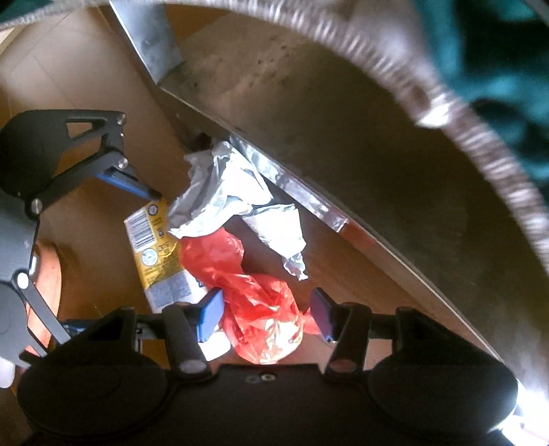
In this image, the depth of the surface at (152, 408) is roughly 40mm.
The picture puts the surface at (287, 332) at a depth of 164mm.
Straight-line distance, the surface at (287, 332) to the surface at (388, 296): 128mm.
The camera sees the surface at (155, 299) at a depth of 164mm.
